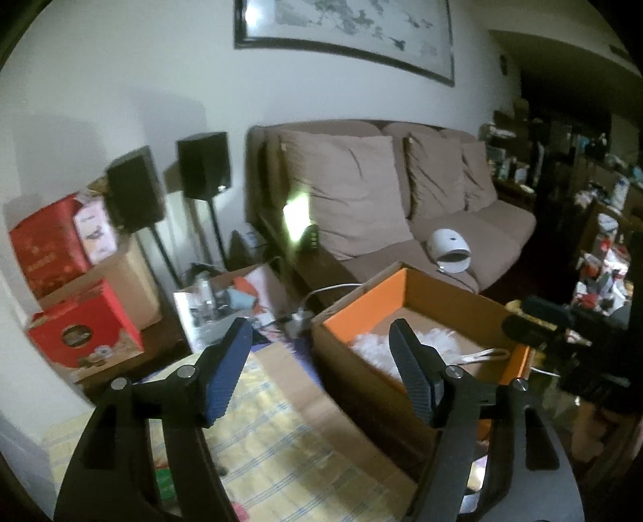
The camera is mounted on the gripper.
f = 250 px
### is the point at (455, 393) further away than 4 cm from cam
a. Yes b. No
a

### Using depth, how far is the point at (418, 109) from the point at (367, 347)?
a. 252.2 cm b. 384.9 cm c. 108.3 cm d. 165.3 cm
d

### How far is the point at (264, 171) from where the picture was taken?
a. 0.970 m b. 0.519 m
a

